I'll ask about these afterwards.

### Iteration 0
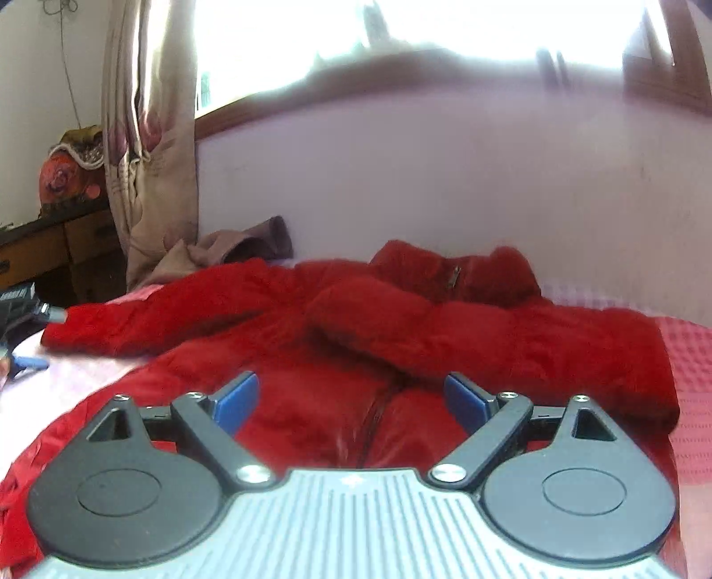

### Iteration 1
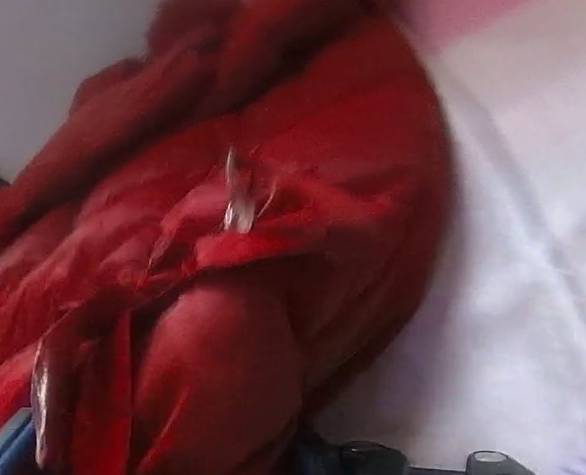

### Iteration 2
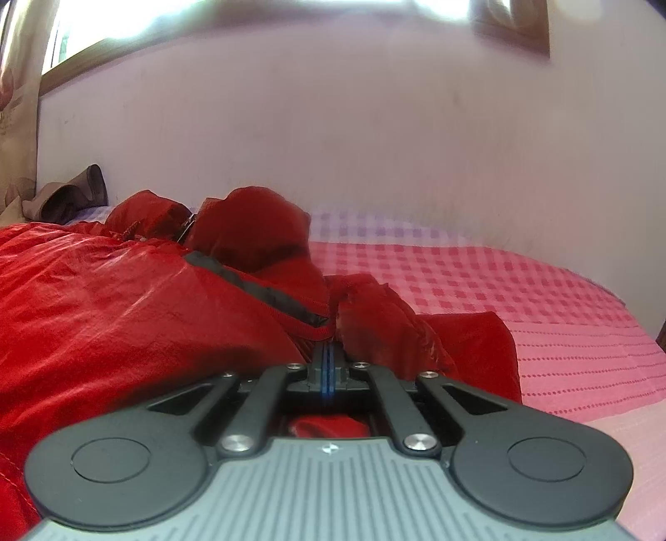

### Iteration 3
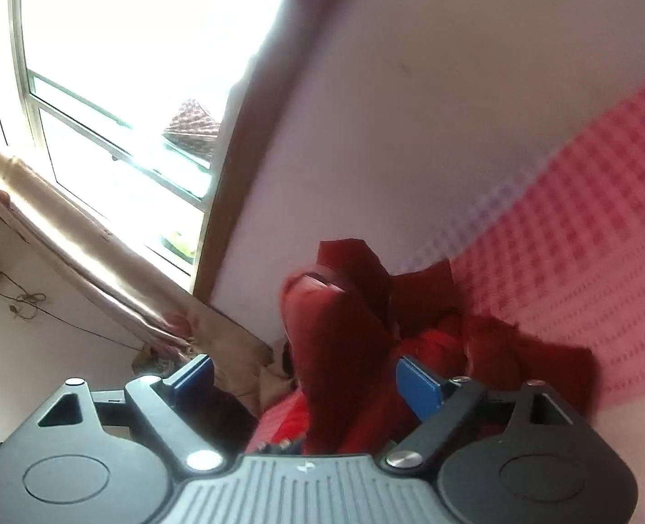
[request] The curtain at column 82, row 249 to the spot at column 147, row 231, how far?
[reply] 239 millimeters
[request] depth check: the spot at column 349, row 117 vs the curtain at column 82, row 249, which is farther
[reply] the curtain at column 82, row 249
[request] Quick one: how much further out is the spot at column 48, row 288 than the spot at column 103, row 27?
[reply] 835 millimeters
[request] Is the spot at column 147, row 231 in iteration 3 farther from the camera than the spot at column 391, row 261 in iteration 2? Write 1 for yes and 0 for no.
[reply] 1
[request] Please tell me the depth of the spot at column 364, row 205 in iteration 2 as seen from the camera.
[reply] 399 millimeters
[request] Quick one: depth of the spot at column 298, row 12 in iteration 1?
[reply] 349 millimeters
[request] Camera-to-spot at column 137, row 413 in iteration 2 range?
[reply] 56 millimeters
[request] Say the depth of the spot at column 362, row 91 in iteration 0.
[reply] 466 millimeters
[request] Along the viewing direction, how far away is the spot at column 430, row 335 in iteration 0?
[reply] 251 millimeters
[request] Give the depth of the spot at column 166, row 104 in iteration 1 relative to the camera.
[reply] 391 millimeters
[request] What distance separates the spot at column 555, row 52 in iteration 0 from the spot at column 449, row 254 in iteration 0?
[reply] 358 millimeters
